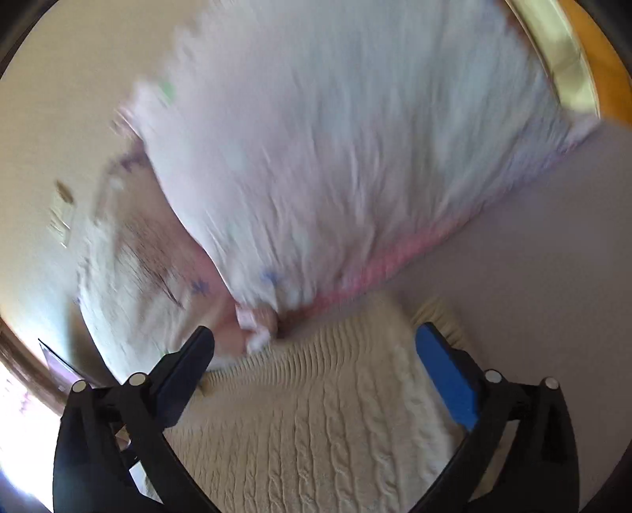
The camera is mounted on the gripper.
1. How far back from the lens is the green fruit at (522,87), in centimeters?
Not in view
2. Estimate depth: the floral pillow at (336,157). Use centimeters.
14.3 centimetres
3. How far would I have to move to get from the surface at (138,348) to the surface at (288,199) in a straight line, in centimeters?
34.8 centimetres
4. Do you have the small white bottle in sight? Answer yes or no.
No
